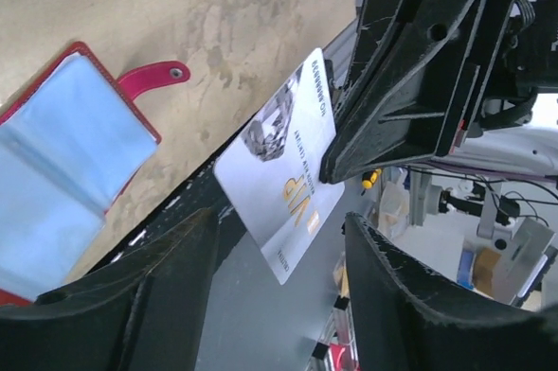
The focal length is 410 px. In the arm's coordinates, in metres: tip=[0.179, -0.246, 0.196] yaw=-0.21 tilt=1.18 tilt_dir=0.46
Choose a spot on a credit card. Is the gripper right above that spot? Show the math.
Credit card: at (287, 171)
Where the gripper would land: (280, 217)
Error right in the image ≈ -0.004 m
Error up in the image ≈ 0.019 m
Image right, in the arm's axes = (cos(yaw), sin(yaw)) = (cos(-0.21), sin(-0.21)) = (0.978, -0.208)
Image up, in the arm's axes = (-sin(yaw), cos(yaw)) = (0.208, 0.978)
Move = error right × image right + error up × image up = -0.004 × (0.978, -0.208) + 0.019 × (0.208, 0.978) = (0.000, 0.019) m
New position = tip + move = (0.179, -0.246) + (0.000, 0.019) = (0.179, -0.227) m
Distance to move = √(0.000² + 0.019²) = 0.019 m
Lined up (within 0.02 m)? 0.019 < 0.02, so yes
